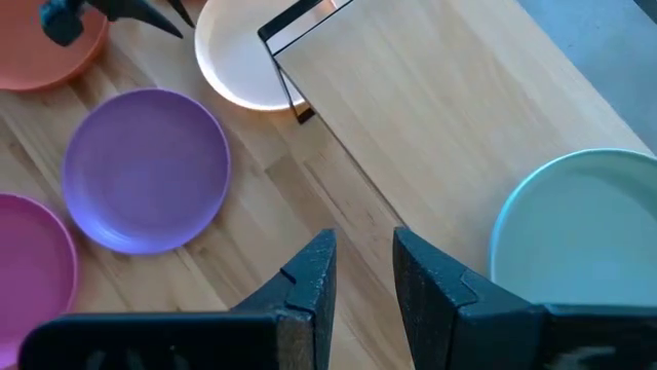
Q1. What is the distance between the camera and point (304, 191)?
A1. Roughly 16 in

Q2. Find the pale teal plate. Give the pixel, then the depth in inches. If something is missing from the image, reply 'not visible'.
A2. (575, 226), 10 in

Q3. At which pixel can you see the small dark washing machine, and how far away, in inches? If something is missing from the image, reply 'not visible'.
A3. not visible

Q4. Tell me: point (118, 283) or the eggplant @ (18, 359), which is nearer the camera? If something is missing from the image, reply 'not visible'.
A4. not visible

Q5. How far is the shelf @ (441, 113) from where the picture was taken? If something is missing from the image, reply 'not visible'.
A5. Roughly 11 in

